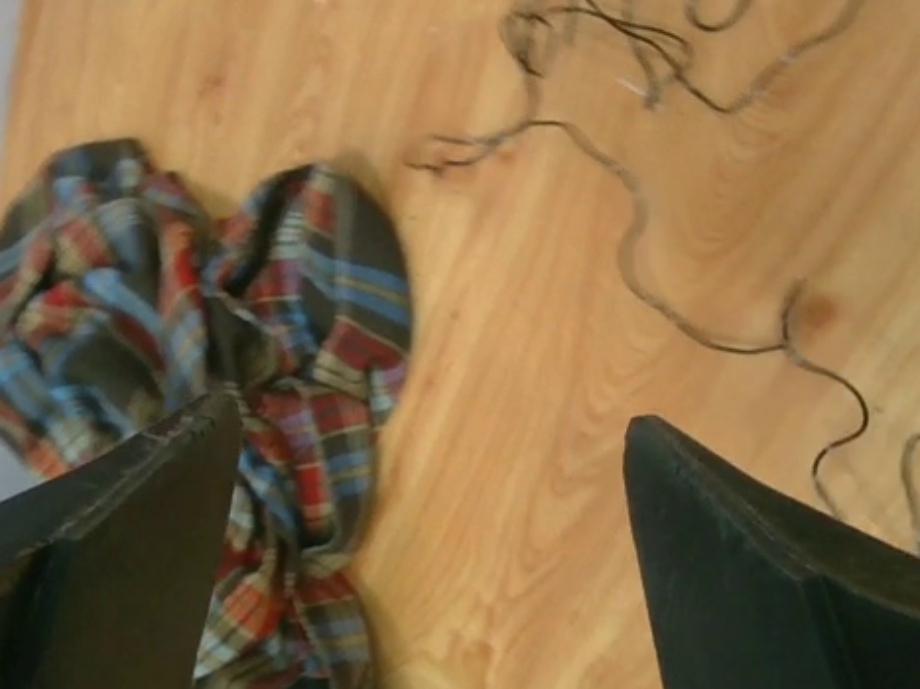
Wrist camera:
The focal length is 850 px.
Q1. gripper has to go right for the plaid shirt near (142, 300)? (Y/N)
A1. N

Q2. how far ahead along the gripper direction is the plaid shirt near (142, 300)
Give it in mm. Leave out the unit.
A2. 209

